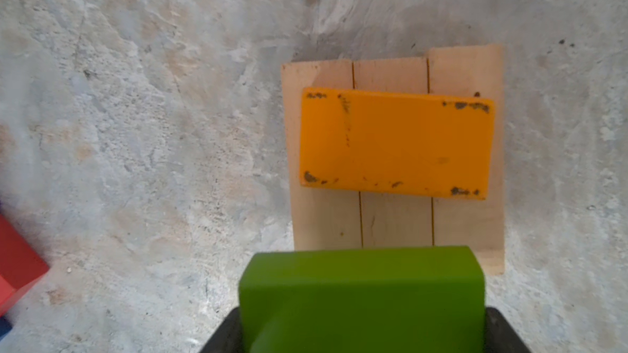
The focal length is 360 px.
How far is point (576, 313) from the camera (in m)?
0.14
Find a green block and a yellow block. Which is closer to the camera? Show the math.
Green block: pixel (361, 318), depth ~ 8.4 cm
Yellow block: pixel (379, 142), depth ~ 10.9 cm
Comparison: 8.4 < 10.9
Closer: green block
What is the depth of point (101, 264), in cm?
14.5
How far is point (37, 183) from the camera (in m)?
0.14
